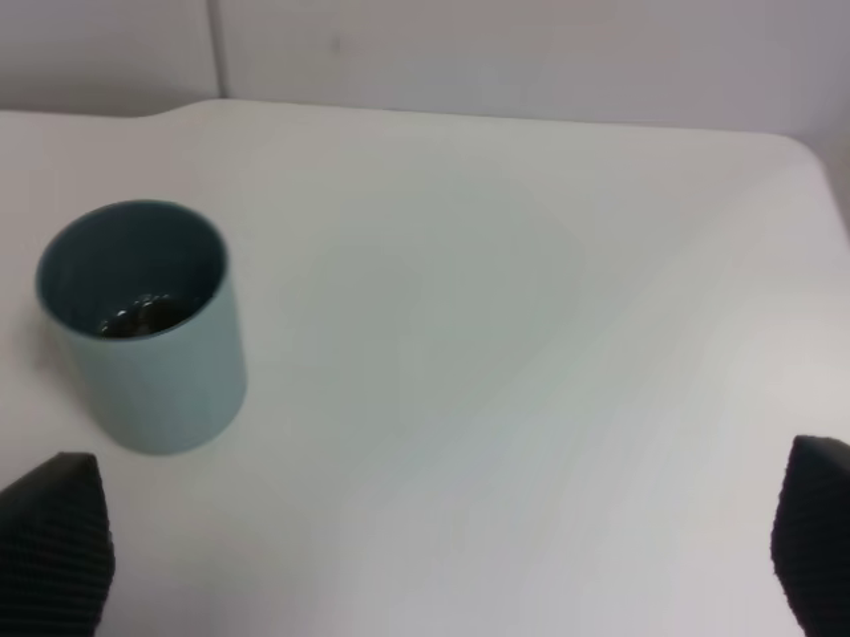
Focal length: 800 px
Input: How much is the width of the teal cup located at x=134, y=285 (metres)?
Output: 0.068
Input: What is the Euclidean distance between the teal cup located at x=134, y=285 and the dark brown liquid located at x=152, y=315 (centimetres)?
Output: 2.0
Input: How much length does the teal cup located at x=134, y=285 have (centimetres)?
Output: 11.1
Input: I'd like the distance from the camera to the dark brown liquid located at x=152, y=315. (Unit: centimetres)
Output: 36.3
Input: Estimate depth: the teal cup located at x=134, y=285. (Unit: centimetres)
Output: 34.8
